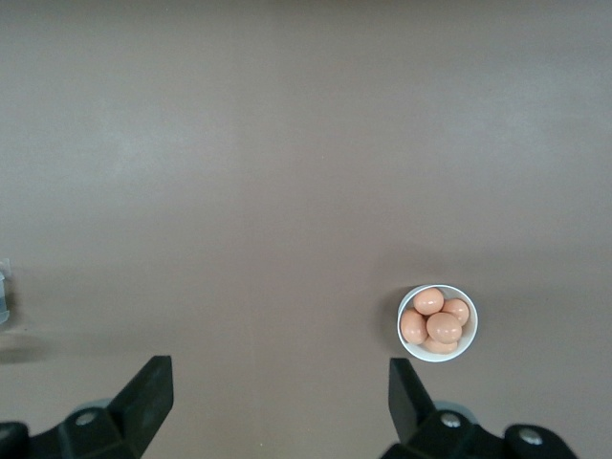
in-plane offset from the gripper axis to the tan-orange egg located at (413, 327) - right 17 cm / down 12 cm
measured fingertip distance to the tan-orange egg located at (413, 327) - 42 cm
